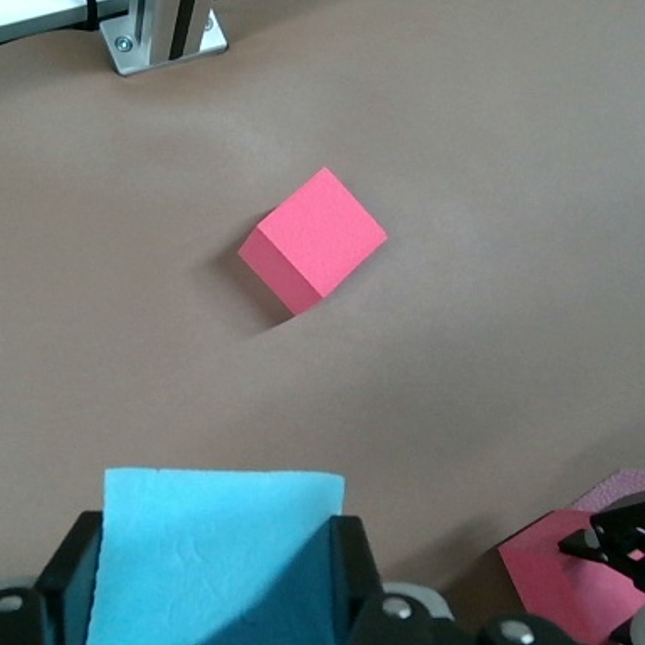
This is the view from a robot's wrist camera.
1. How far are the fingers' ends from the metal post @ x=167, y=27, in mm?
345
2. Left of the end effector or right of it, where's the pink block @ x=319, y=234?
right
3. What is the remaining forward travel for the fingers to reach the pink block @ x=319, y=234, in mm?
239
